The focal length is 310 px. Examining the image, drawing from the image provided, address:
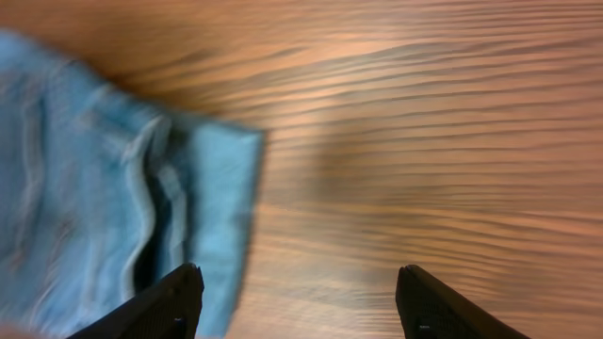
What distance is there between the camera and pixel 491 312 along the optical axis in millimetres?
238

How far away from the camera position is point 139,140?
0.193 meters

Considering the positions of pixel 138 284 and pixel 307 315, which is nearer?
pixel 138 284

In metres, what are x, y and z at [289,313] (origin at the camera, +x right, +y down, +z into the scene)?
(-0.008, 0.127, 0.266)

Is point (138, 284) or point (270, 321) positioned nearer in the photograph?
point (138, 284)

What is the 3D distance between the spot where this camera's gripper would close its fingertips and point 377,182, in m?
0.155

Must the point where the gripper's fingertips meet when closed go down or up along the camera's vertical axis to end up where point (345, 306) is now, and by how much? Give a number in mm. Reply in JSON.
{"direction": "down", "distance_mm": 82}

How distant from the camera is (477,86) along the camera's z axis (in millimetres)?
213

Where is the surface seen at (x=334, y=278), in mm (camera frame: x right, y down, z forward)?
(30, 92, 254)

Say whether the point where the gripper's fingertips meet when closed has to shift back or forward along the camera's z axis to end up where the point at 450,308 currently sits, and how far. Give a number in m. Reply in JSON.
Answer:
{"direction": "back", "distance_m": 0.031}

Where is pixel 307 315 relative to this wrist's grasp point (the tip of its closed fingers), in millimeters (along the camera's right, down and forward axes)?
(8, 93, 169)

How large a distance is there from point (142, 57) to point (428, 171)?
0.800ft

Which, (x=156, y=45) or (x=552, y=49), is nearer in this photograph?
(x=552, y=49)

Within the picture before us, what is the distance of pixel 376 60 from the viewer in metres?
0.221

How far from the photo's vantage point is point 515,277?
230 mm

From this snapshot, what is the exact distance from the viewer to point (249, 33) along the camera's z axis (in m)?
0.232

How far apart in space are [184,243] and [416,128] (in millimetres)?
201

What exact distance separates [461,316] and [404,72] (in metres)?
0.191

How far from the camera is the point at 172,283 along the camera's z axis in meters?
0.076

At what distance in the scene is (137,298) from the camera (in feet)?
0.226

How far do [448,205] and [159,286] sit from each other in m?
0.214

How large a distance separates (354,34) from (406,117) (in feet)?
0.233

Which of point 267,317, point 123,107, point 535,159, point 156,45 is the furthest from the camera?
point 267,317

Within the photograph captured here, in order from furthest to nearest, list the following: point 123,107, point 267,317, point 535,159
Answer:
point 267,317 → point 535,159 → point 123,107

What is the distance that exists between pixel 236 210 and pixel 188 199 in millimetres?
39

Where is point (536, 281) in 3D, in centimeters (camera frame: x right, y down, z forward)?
(18.0, 8.5, 22.8)

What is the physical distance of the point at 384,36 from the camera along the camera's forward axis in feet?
0.712
